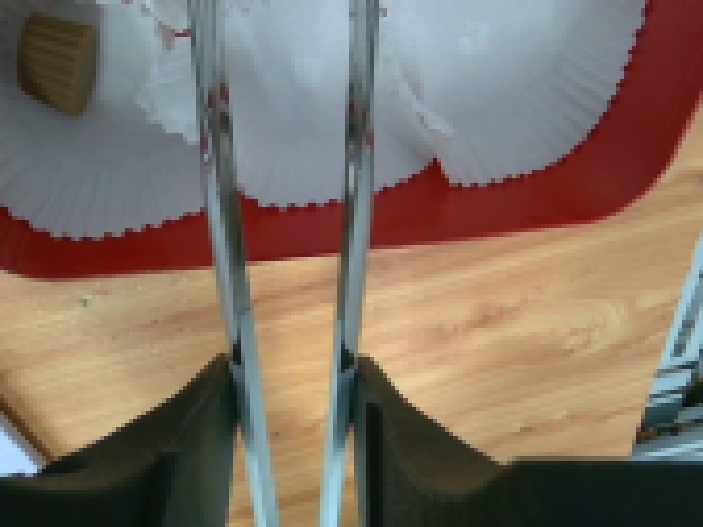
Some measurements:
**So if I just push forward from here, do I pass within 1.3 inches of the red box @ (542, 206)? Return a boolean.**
False

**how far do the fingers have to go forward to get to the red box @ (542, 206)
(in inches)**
1.5 inches

